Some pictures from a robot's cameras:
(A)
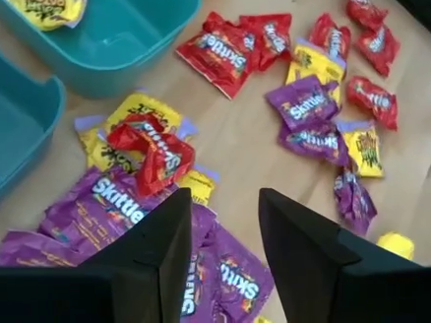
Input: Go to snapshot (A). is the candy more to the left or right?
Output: right
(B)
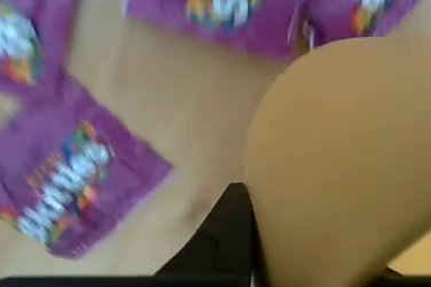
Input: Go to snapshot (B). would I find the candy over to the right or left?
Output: left
